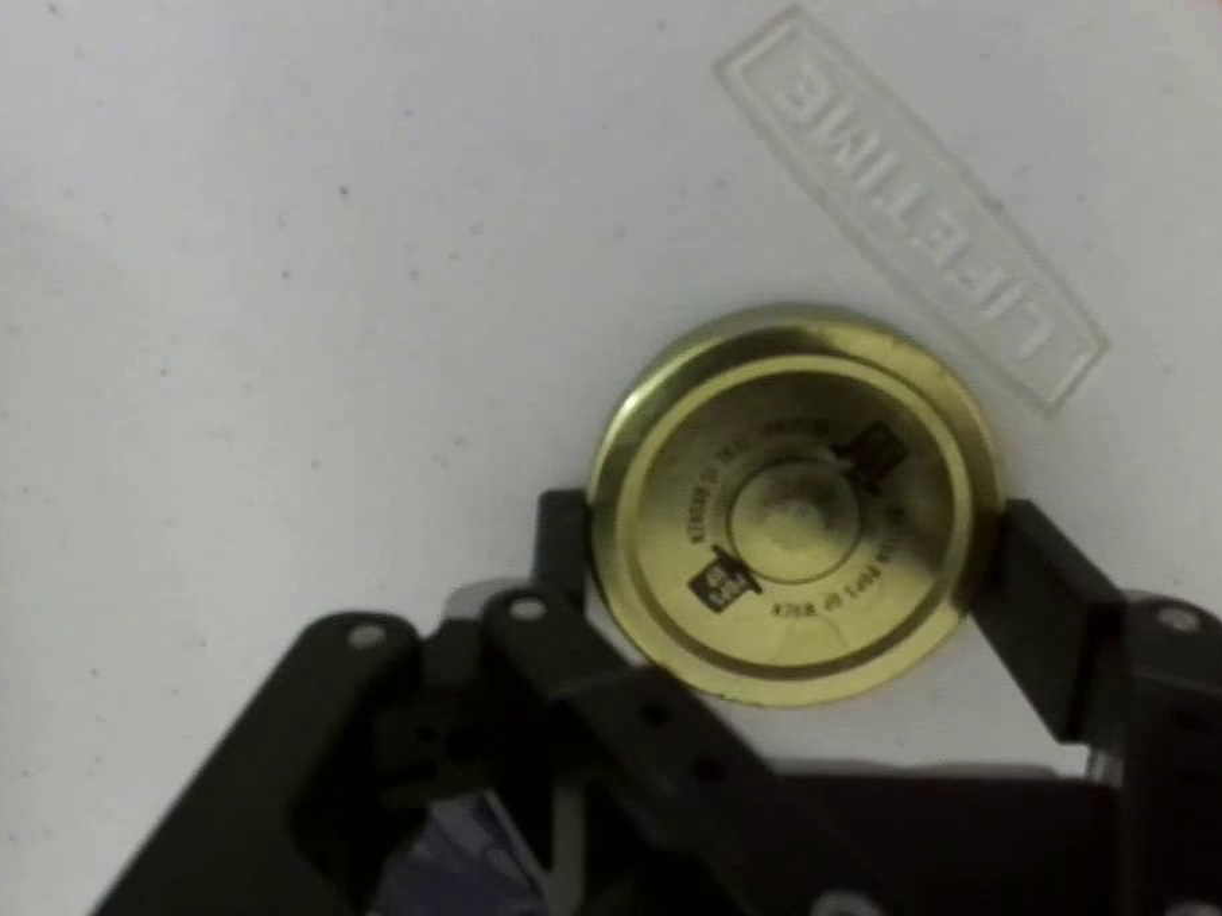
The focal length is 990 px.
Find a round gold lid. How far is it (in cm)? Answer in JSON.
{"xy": [795, 493], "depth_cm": 15.3}
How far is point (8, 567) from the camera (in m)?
0.170
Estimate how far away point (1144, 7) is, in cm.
14.4
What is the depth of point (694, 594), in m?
0.157
